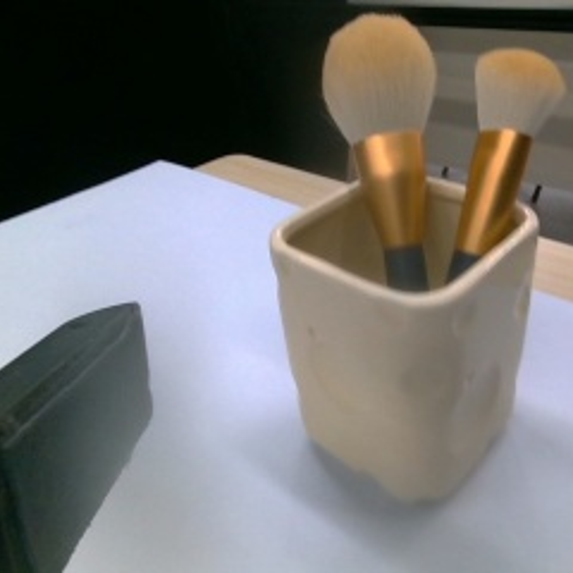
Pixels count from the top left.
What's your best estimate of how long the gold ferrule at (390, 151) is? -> approx. 1.8 inches
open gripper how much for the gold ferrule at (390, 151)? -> approx. 0.9 inches
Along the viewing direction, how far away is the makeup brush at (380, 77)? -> approx. 7.9 inches
